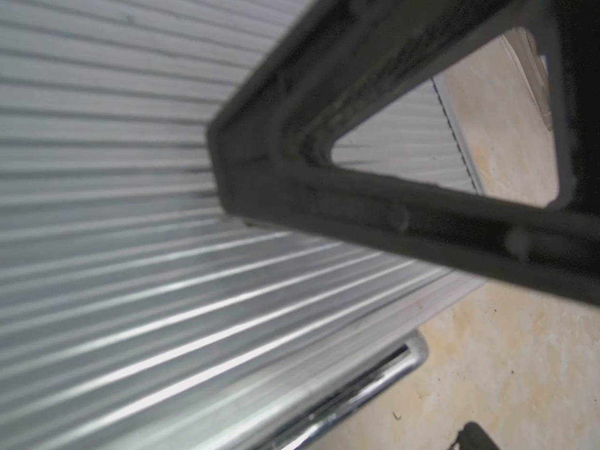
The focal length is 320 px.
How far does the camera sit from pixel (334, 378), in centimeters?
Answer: Roughly 6.7 cm from the viewpoint.
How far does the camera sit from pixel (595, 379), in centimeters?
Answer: Roughly 23.0 cm from the viewpoint.
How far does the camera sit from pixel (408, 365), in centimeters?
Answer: Roughly 7.8 cm from the viewpoint.
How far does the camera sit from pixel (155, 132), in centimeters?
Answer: Roughly 6.8 cm from the viewpoint.
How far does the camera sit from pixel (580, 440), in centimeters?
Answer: Roughly 19.6 cm from the viewpoint.
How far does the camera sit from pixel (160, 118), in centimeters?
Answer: Roughly 6.9 cm from the viewpoint.
